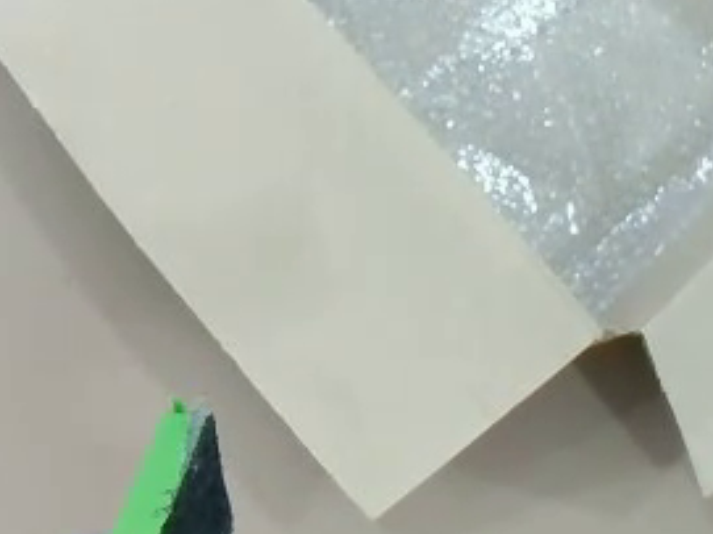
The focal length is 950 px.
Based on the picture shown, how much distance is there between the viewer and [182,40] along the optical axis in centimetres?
39.5

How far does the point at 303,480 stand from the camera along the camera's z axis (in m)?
0.438

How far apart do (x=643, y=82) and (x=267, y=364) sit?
0.821 feet

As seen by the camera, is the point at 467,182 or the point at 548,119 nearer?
the point at 467,182

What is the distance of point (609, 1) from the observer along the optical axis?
49.4 cm

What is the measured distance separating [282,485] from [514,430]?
11.3 centimetres

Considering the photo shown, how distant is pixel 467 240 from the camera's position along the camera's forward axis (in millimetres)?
371

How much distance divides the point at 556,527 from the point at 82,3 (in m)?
0.330

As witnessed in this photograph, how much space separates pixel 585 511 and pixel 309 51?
25.5 centimetres

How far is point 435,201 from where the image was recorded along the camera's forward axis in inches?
14.66

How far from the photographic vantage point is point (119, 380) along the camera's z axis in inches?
17.25

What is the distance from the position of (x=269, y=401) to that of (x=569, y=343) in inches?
5.10

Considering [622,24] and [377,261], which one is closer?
[377,261]

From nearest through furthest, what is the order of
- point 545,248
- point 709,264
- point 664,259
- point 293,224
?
1. point 709,264
2. point 293,224
3. point 664,259
4. point 545,248

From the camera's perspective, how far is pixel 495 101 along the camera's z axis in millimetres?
475

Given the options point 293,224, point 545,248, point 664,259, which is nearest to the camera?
point 293,224

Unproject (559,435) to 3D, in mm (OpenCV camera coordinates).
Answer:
(97, 83, 455)

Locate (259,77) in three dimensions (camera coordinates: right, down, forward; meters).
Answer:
(-0.041, -0.077, 0.387)

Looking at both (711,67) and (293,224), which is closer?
(293,224)

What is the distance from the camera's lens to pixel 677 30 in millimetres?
494

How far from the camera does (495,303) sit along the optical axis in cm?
37.1

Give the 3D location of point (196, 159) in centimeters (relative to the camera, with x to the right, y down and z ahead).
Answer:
(-6.9, -4.5, 40.0)

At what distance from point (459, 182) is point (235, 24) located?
115 millimetres
